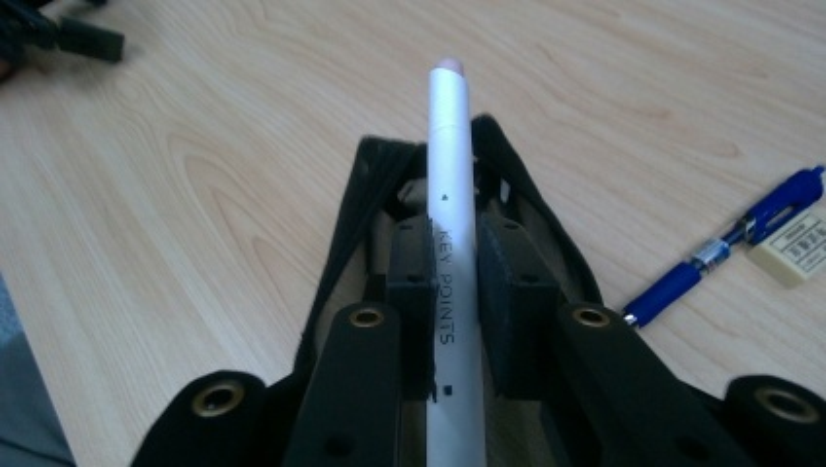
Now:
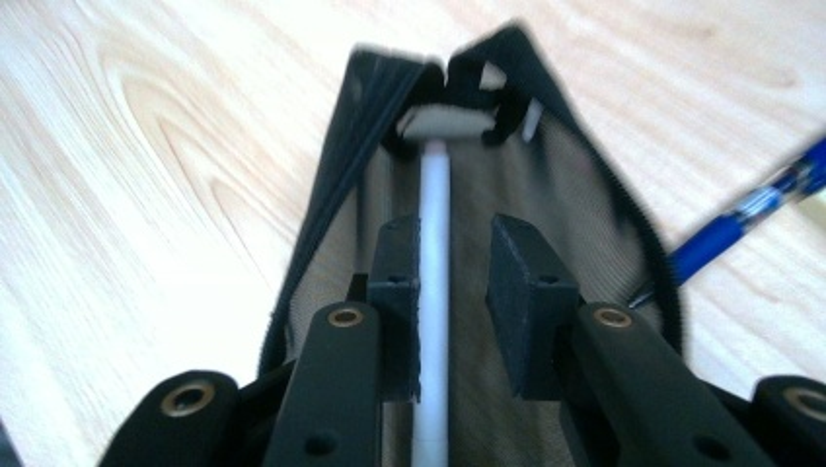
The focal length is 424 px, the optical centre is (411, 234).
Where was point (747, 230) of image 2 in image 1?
[704, 275]
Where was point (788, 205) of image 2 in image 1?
[739, 253]
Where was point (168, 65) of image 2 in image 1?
[222, 145]
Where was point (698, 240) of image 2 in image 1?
[662, 283]
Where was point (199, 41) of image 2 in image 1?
[247, 127]
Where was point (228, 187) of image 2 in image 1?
[267, 243]
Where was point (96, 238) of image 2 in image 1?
[156, 285]
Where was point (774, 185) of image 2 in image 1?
[722, 238]
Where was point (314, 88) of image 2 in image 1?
[340, 163]
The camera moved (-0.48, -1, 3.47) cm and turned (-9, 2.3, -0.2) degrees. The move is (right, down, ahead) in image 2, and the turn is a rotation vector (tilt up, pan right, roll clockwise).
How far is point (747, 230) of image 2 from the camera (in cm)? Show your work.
Match in image 1: (704, 275)
Lens distortion: small
Corrected for the turn = (704, 275) rotated by (9, -2.3, 0.2) degrees = (679, 209)
Disparity in x = 679 - 747 = -68 px
Pixels from centre = 679 - 411 = 268 px
Depth = (focal length × move right - pixels from centre × move ahead) / disparity = (424 × (-0.48) - 268 × 3.47) / (-68) = (-203.52 - 929.96) / (-68) = -1133.48 / (-68) = 16.7 cm
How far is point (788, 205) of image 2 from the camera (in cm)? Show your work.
Match in image 1: (739, 253)
Lens distortion: small
Corrected for the turn = (739, 253) rotated by (9, -2.3, 0.2) degrees = (714, 188)
Disparity in x = 714 - 788 = -74 px
Pixels from centre = 714 - 411 = 303 px
Depth = (focal length × move right - pixels from centre × move ahead) / disparity = (424 × (-0.48) - 303 × 3.47) / (-74) = (-203.52 - 1051.41) / (-74) = -1254.93 / (-74) = 17.0 cm
